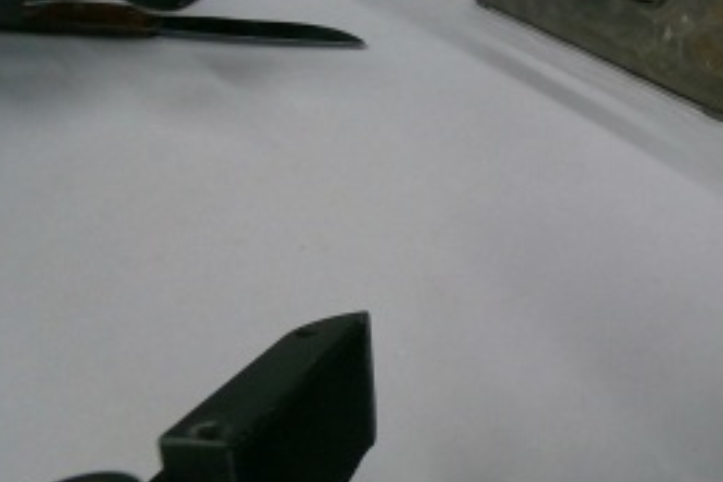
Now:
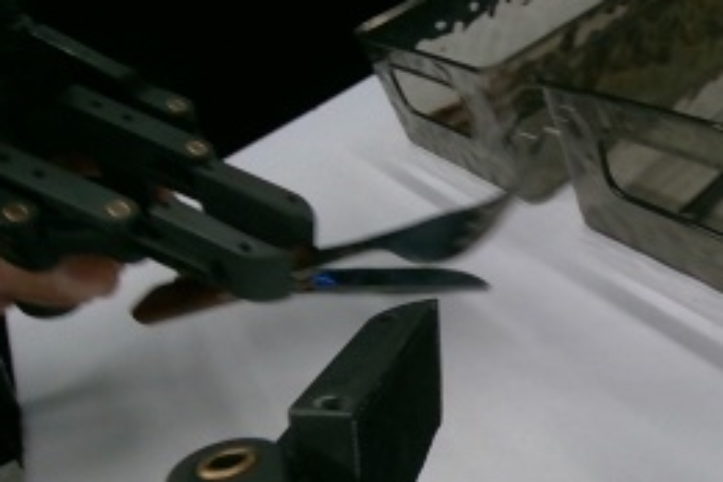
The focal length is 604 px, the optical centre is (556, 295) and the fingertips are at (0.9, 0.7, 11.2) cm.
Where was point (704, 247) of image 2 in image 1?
[595, 16]
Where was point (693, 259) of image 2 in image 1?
[580, 29]
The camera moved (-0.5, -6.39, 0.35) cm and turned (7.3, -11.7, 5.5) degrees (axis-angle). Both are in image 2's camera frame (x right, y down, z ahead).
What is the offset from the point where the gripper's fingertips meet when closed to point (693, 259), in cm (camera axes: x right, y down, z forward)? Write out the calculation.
Same point in image 1: (580, 29)
Lens distortion: small
Corrected for the turn = (580, 29) rotated by (-7.3, 11.7, -5.5) degrees = (680, 104)
Shift in y = 104 - 259 = -155 px
Pixels from centre = 104 - 295 = -191 px
Depth = (focal length × move down - pixels from centre × move ahead) / shift = (604 × (-6.39) - (-191) × 0.35) / (-155) = (-3859.56 - (-66.85)) / (-155) = -3792.71 / (-155) = 24.5 cm
Right of the camera = (x - centre x) × depth / focal length = (693 - 556) × 24.5 / 604 = 5.6 cm
Down from the camera = (y - centre y) × depth / focal length = (259 - 295) × 24.5 / 604 = -1.5 cm
From the fingertips = (right, down, depth) - fingertips = (5.6, -1.5, 24.5) - (0.9, 0.7, 11.2) = (4.7, -2.2, 13.3) cm
Between the fingers? no
